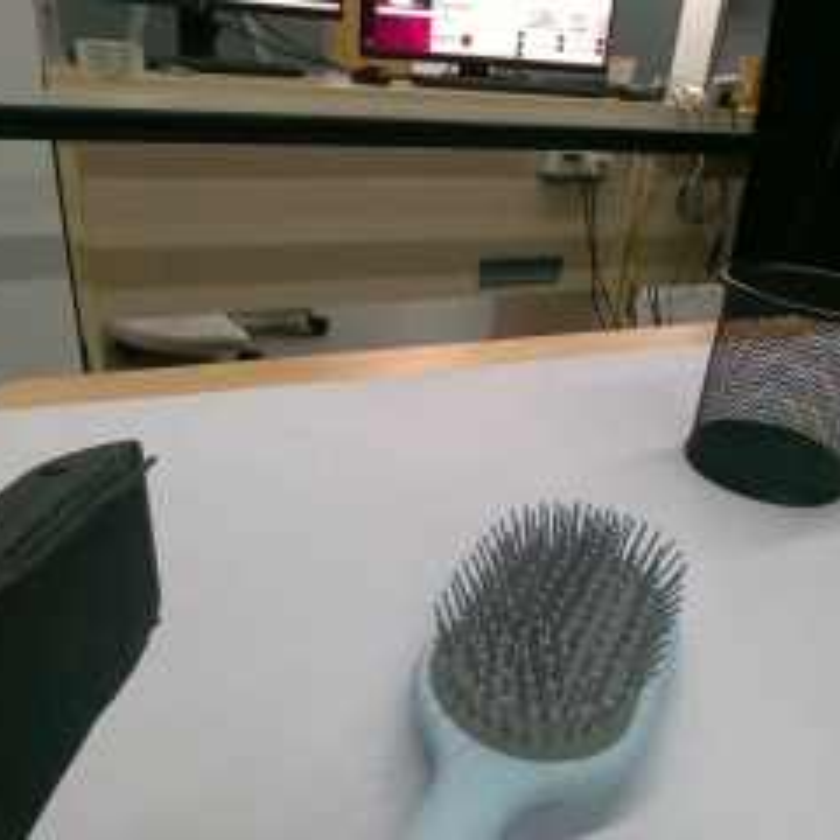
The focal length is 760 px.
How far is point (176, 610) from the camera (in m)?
0.271
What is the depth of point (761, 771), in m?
0.224
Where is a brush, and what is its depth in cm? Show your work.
Pixel: (551, 666)
Opposite edges: (423, 655), (660, 703)
Size in pixels = sqrt((660 - 423)^2 + (703 - 655)^2) = 242 px
Real size ≈ 7.3 cm
Depth = focal length * real size / size in pixels = 760 * 7.3 / 242 = 22.9 cm
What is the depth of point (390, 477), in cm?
36.5
